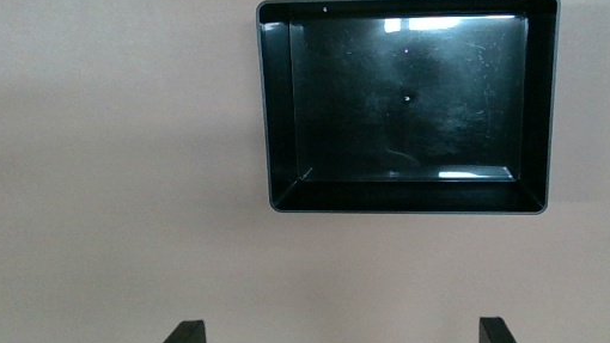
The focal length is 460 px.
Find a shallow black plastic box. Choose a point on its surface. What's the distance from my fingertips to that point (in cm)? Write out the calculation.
Where the fingertips would meet: pixel (343, 325), depth ≈ 16.4 cm
Shallow black plastic box: pixel (409, 104), depth ≈ 61.2 cm
Ahead = object depth - fingertip depth = 61.2 - 16.4 = 44.8 cm
Right of the fingertips ≈ 5.8 cm
Down from the fingertips ≈ -12.9 cm
Distance = √(ahead² + right² + down²) = √(44.8² + 5.8² + (-12.9)²) = 47.0 cm
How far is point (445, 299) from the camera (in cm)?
66.9
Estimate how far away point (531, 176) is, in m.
0.575
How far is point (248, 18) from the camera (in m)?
0.605
